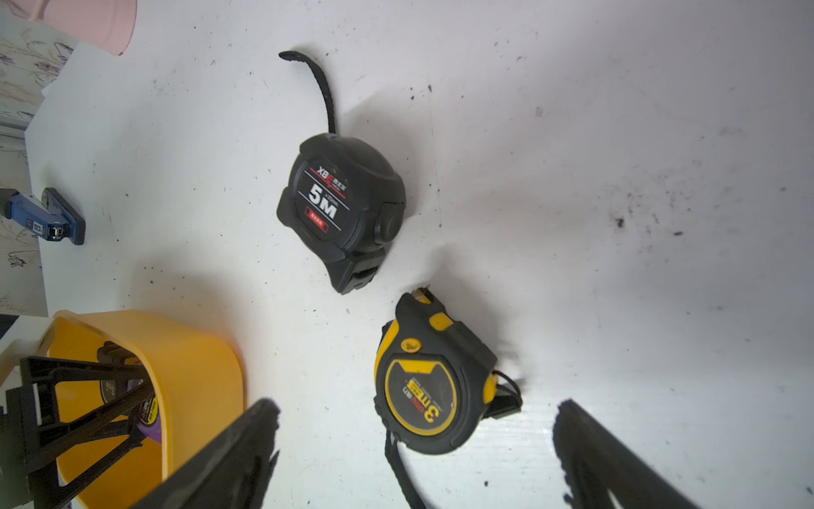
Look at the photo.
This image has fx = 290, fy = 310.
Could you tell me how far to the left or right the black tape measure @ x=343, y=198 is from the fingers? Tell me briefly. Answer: Something like 3.5 centimeters left.
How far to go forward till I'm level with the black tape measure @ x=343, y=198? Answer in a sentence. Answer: It's 8.1 centimeters.
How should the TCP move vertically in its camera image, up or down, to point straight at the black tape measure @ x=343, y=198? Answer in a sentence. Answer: I'd say up.
